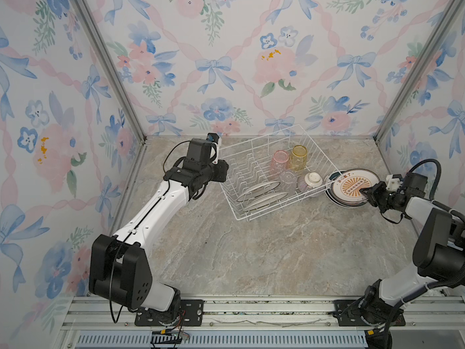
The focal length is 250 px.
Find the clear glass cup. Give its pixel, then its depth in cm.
(285, 183), 93.2 cm
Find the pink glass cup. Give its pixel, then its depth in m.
(280, 162), 0.988 m
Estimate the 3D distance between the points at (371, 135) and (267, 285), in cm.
90.6
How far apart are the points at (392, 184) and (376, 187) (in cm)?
7.5
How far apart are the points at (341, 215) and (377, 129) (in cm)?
53.4
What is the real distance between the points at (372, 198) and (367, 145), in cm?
42.2
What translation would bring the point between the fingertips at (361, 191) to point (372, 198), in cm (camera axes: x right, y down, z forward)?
-0.6, 1.6, -9.2
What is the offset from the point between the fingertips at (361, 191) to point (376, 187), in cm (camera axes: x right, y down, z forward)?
0.6, -2.5, -9.9
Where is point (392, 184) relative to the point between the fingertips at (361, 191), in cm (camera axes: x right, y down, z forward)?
7.7, -3.1, -7.3
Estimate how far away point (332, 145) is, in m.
1.20
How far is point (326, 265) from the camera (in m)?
0.85
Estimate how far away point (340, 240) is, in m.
0.90
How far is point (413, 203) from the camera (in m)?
0.67
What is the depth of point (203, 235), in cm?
91.7
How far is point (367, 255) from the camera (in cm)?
87.1
